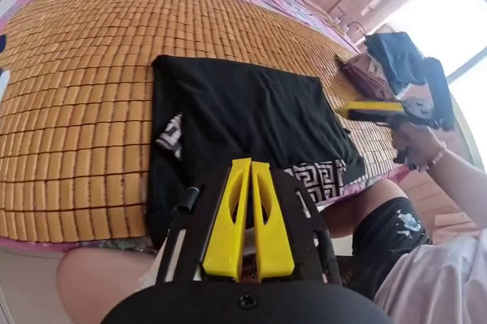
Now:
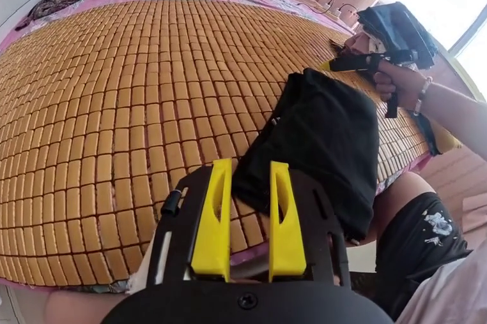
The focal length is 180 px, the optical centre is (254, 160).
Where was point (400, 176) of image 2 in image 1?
[379, 180]
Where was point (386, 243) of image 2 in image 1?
[363, 233]
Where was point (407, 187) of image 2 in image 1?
[384, 191]
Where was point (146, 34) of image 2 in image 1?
[181, 20]
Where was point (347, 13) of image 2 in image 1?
[354, 29]
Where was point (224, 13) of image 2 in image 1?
[248, 14]
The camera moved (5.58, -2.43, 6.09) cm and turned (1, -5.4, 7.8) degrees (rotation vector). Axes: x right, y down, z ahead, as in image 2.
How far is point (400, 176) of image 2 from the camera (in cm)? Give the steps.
In image 1: (379, 180)
Lens distortion: too large to triangulate
Depth ≈ 38.5 cm
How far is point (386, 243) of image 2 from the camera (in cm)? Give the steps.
In image 1: (363, 233)
Lens distortion: too large to triangulate
Depth ≈ 27.7 cm
